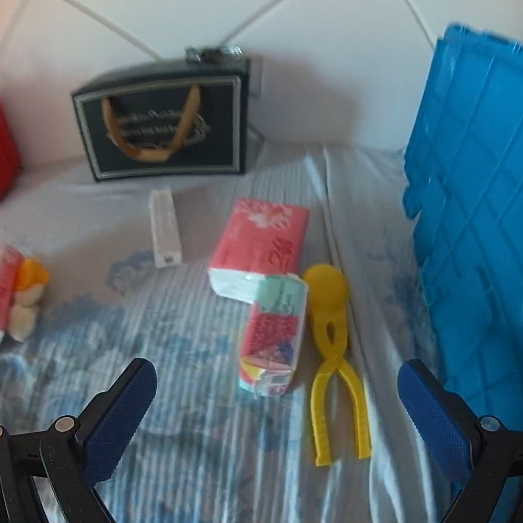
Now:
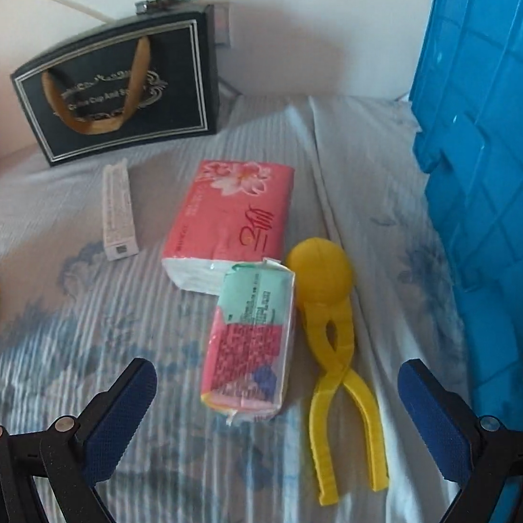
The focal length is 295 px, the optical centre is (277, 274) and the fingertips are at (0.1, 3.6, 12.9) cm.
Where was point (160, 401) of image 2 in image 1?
[194, 378]
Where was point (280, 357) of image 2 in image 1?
[296, 336]
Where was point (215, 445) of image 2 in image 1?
[236, 413]
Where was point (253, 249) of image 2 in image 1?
[278, 267]
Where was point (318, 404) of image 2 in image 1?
[318, 384]
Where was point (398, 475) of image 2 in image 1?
[379, 446]
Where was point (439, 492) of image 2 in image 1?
[412, 462]
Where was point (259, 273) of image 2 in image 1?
[284, 282]
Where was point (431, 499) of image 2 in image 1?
[406, 468]
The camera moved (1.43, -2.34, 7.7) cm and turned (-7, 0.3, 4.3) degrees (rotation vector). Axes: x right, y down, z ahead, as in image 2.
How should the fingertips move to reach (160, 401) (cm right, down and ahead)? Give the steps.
In image 1: (194, 378)
Lens distortion: too large to triangulate
Depth ≈ 19.5 cm
Right of the camera ≈ -8.8 cm
Down from the camera ≈ 9.5 cm
From the fingertips = (right, down, depth) − fingertips = (-8.8, 9.5, 19.5) − (0.1, 3.6, 12.9) = (-8.9, 5.9, 6.6) cm
Would the fingertips close on that exact spot? no
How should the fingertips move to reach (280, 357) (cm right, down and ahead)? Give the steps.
In image 1: (296, 336)
Lens distortion: small
Without the rotation = (296, 336) rotated by (7, -0.3, -4.3) degrees = (297, 298)
Shift in y = 298 − 357 = -59 px
Pixels from centre = 298 − 274 = 24 px
Depth = (focal length × move down − pixels from centre × move ahead) ÷ shift = (295 × (-2.34) − 24 × 7.7) ÷ (-59) = (-690.3 − 184.8) ÷ (-59) = -875.1 ÷ (-59) = 14.8 cm
Right of the camera = (x − centre x) × depth ÷ focal length = (280 − 277) × 14.8 ÷ 295 = 0.2 cm
Down from the camera = (y − centre y) × depth ÷ focal length = (357 − 274) × 14.8 ÷ 295 = 4.2 cm
From the fingertips = (right, down, depth) − fingertips = (0.2, 4.2, 14.8) − (0.1, 3.6, 12.9) = (0.1, 0.6, 1.9) cm
Would the fingertips close on that exact spot? no
